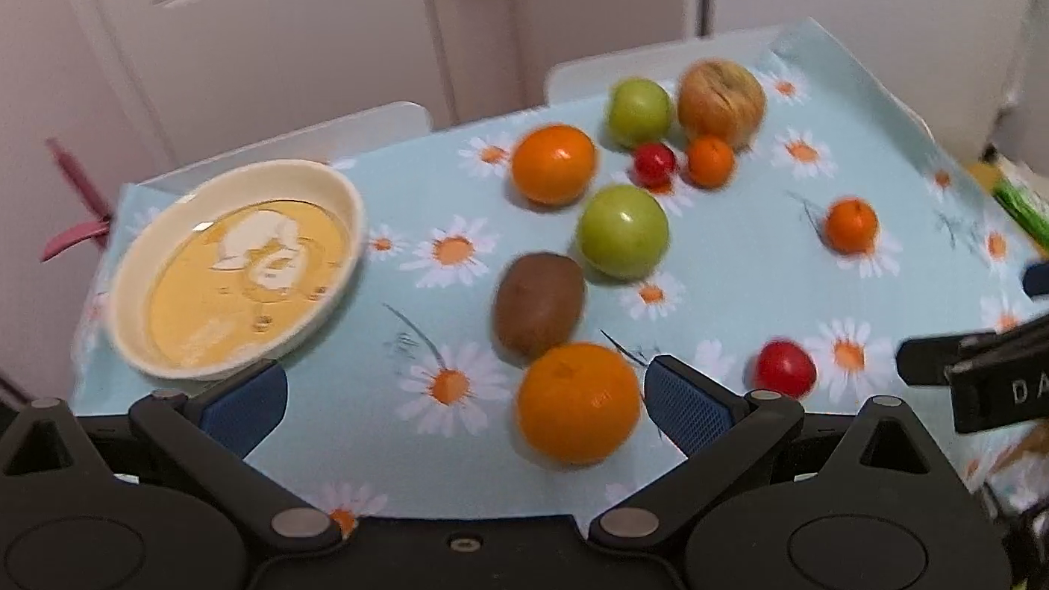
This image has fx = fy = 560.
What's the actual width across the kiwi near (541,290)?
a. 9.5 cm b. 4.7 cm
b
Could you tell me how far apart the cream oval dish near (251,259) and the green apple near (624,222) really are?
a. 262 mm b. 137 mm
a
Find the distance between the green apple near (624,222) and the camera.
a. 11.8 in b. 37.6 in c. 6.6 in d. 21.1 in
a
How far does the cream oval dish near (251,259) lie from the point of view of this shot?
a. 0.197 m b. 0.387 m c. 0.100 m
b
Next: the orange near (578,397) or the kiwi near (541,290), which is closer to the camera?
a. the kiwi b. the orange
b
